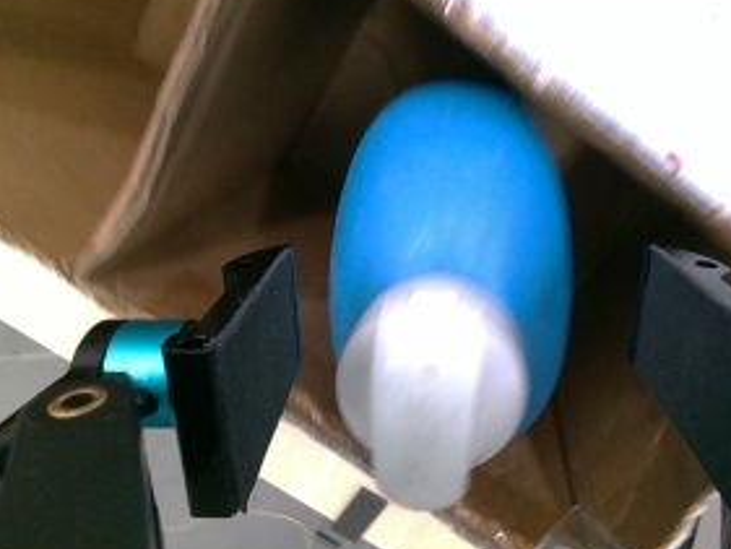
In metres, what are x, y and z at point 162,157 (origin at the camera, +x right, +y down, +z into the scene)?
(-0.043, -0.025, 0.125)

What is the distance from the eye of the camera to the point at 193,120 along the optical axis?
0.435ft

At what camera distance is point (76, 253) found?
0.475 ft

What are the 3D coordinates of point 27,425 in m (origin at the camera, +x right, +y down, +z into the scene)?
(-0.037, 0.017, 0.066)

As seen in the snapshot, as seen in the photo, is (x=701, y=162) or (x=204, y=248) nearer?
(x=204, y=248)

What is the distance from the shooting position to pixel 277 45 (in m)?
0.162

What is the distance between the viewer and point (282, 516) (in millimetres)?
1228

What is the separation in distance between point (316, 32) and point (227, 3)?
8.7 centimetres

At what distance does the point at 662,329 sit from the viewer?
0.305 ft

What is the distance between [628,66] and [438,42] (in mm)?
85

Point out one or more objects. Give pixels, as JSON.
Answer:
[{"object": "white cap", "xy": [440, 352]}]

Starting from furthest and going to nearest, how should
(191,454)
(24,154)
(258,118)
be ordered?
(258,118) → (24,154) → (191,454)

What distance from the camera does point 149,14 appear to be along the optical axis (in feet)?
0.913

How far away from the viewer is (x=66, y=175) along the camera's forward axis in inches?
6.67

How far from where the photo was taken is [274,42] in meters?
0.159

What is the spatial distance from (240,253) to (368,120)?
0.117 metres

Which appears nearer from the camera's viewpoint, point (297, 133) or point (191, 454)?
point (191, 454)

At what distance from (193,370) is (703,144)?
10.01 inches
